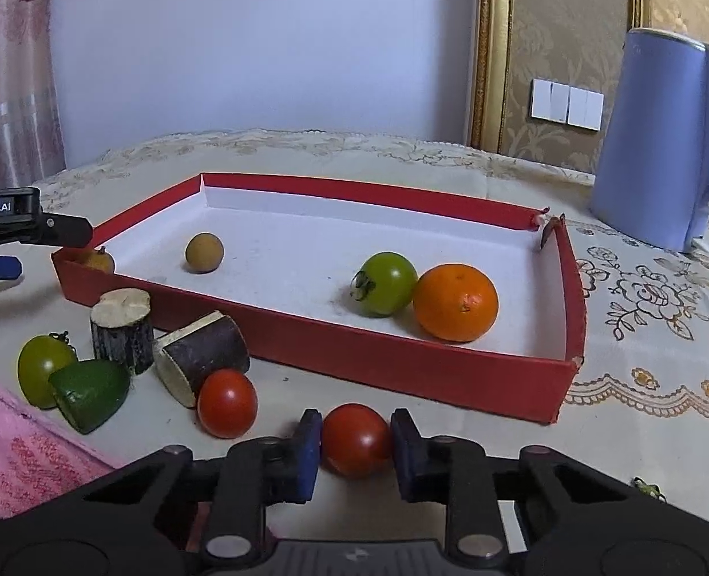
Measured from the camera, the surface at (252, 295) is 257 mm away.
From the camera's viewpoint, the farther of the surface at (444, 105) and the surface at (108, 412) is the surface at (444, 105).
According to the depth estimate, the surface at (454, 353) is 165 mm from the camera.
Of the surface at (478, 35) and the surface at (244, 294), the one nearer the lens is the surface at (244, 294).
